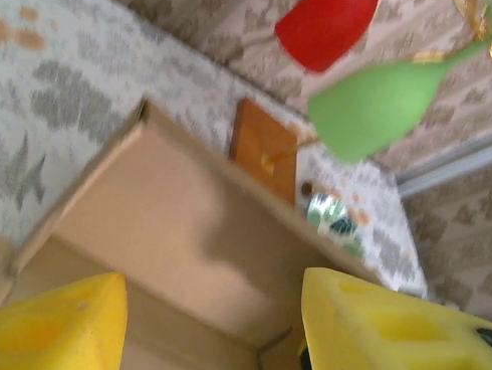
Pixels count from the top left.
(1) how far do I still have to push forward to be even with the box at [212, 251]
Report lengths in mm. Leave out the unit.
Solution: 197
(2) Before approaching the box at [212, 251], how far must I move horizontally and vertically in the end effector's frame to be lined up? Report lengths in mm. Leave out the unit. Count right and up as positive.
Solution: [1, -159]
